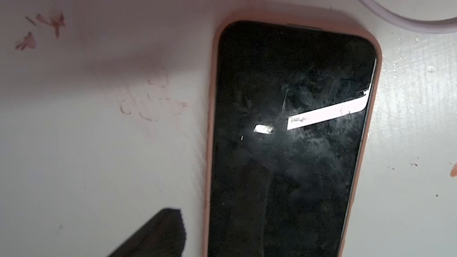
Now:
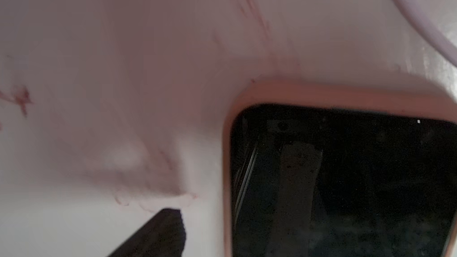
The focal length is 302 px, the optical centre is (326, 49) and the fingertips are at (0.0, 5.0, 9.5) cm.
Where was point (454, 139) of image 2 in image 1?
[364, 49]
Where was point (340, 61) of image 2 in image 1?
[292, 0]
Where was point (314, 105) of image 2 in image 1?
[275, 23]
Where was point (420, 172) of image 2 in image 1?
[343, 74]
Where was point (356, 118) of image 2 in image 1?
[302, 33]
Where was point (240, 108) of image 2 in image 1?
[226, 24]
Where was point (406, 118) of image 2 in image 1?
[335, 33]
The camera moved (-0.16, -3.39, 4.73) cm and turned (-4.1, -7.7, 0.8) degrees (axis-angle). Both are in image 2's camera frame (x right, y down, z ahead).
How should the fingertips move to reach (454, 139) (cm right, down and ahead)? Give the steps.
Match in image 1: (364, 49)
Lens distortion: small
With the camera's turn undone = (364, 49) rotated by (4.1, 7.7, -0.8) degrees = (406, 26)
Shift in y = 26 − 139 = -113 px
Pixels from centre = 26 − 49 = -23 px
Depth = (focal length × move down − pixels from centre × move ahead) / shift = (302 × (-3.39) − (-23) × 4.73) / (-113) = (-1023.78 − (-108.79)) / (-113) = -914.99 / (-113) = 8.1 cm
Right of the camera ≈ 3.4 cm
Down from the camera ≈ 2.2 cm
From the fingertips = (right, down, depth) − fingertips = (3.4, 2.2, 8.1) − (0.0, 5.0, 9.5) = (3.4, -2.8, -1.4) cm
Between the fingers? no
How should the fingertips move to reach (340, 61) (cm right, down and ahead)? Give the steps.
Match in image 1: (292, 0)
Lens distortion: small, but non-square pixels can throw off triangulation
Depth ≈ 9.0 cm
Right of the camera = (x − centre x) × depth / focal length = (340 − 326) × 9.0 / 302 = 0.4 cm
Down from the camera = (y − centre y) × depth / focal length = (61 − 49) × 9.0 / 302 = 0.4 cm
From the fingertips = (right, down, depth) − fingertips = (0.4, 0.4, 9.0) − (0.0, 5.0, 9.5) = (0.4, -4.6, -0.5) cm
Between the fingers? no
